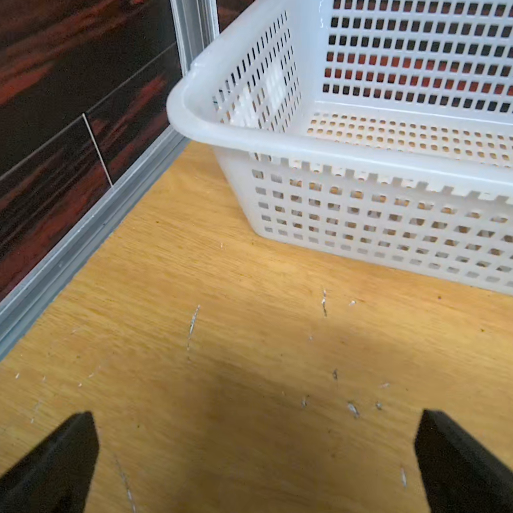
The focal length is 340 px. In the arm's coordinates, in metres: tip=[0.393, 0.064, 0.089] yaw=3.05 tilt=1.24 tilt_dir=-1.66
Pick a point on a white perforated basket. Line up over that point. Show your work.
White perforated basket: pixel (473, 132)
Spot straight below the gripper: (255, 492)
Gap right in the image ≈ 0.210 m
Gap up in the image ≈ 0.258 m
Image right, in the arm's axes = (cos(yaw), sin(yaw)) = (cos(3.05), sin(3.05)) = (-0.996, 0.091)
Image up, in the arm's axes = (-sin(yaw), cos(yaw)) = (-0.091, -0.996)
Move = gap right * image right + gap up * image up = 0.210 * (-0.996, 0.091) + 0.258 * (-0.091, -0.996) = (-0.233, -0.238) m
New position = tip + move = (0.393, 0.064) + (-0.233, -0.238) = (0.160, -0.174) m
Length of the move = sqrt((-0.233)^2 + (-0.238)^2) = 0.333 m
Lined up to begin with (within 0.02 m)? 0.333 >= 0.02, so no
